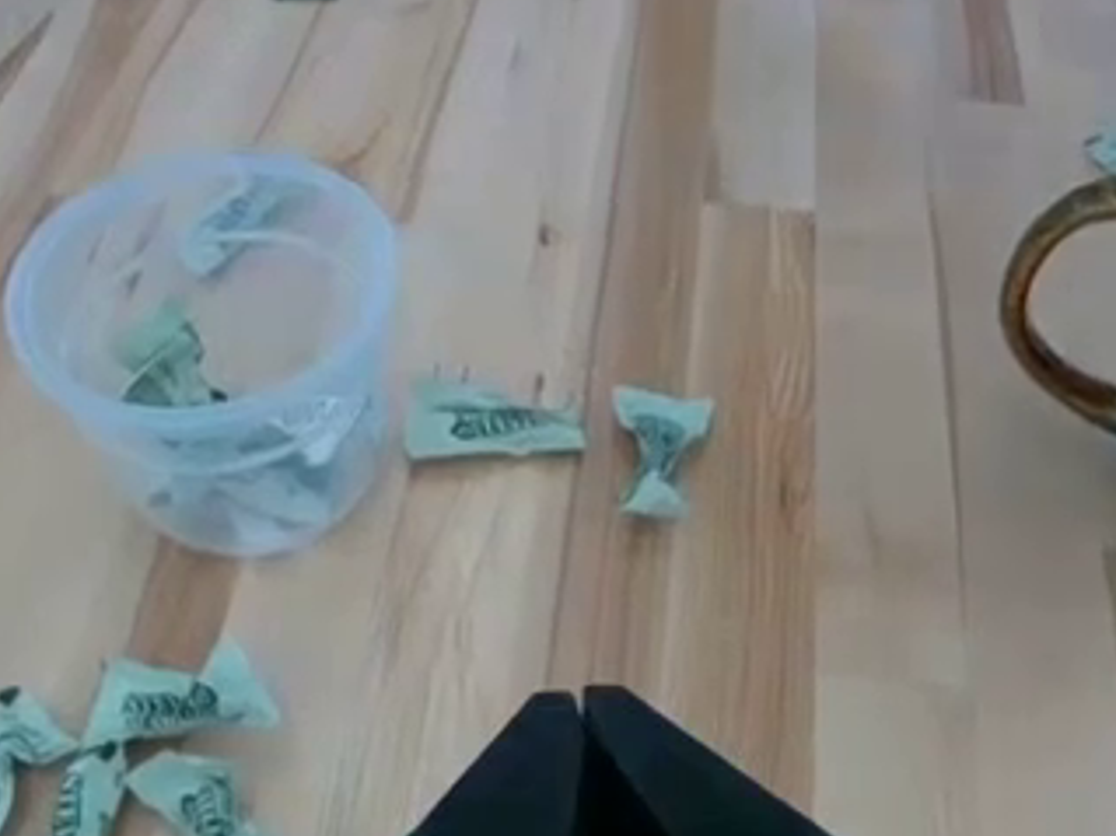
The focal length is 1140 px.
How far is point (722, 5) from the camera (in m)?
0.52
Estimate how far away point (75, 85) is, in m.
0.50
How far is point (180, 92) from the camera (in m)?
0.49
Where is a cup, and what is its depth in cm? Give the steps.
Pixel: (204, 274)
Endpoints: (201, 159), (201, 547)
Apparent size = 547 - 159 = 388 px
True size ≈ 11.3 cm
Distance = focal length · true size / apparent size = 1140 · 11.3 / 388 = 33.2 cm
